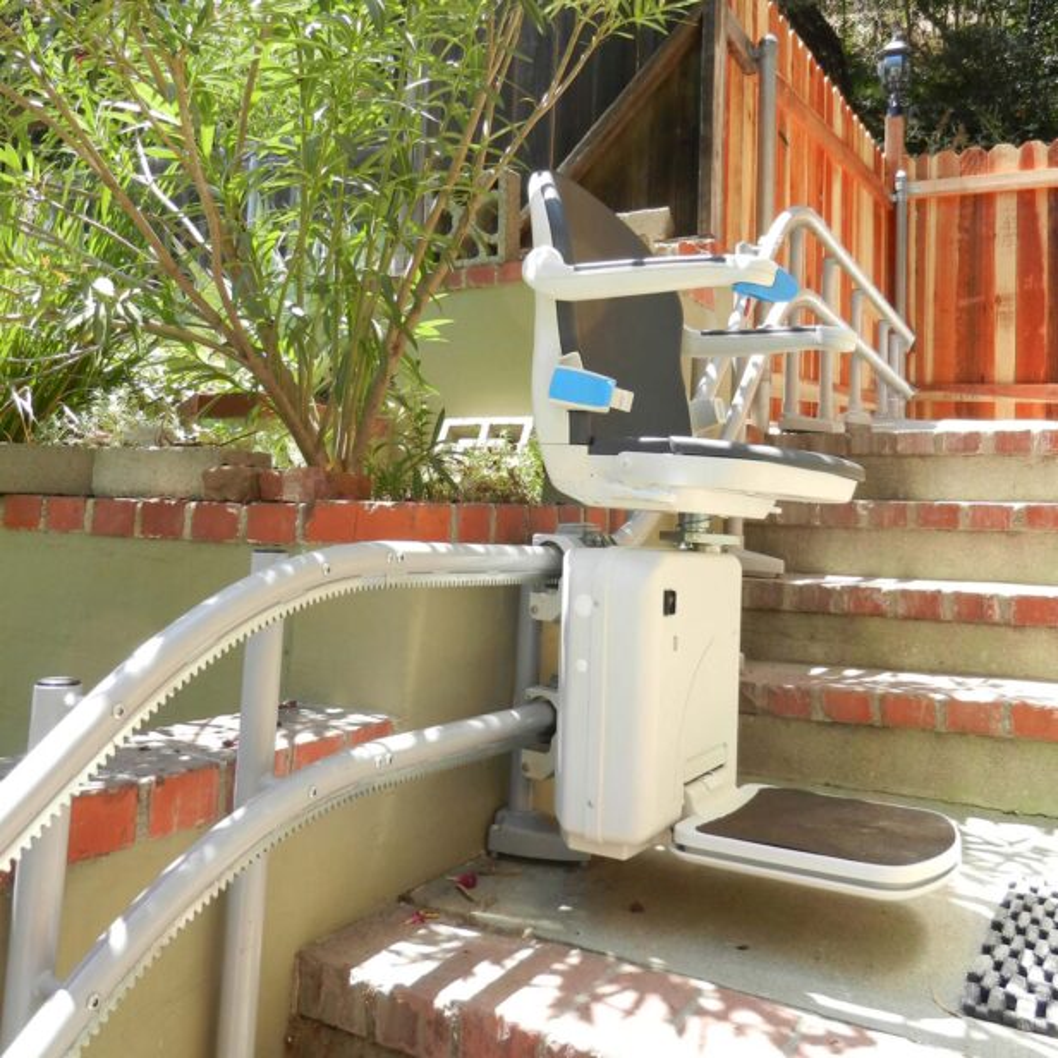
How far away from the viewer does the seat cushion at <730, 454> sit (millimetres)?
2052 millimetres
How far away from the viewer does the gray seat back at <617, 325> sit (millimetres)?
2347 millimetres
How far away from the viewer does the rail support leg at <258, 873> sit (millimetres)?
1900 millimetres
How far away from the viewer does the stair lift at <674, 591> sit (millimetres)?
2115 millimetres
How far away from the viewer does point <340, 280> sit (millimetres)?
2407 millimetres
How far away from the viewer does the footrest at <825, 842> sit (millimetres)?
2119 millimetres
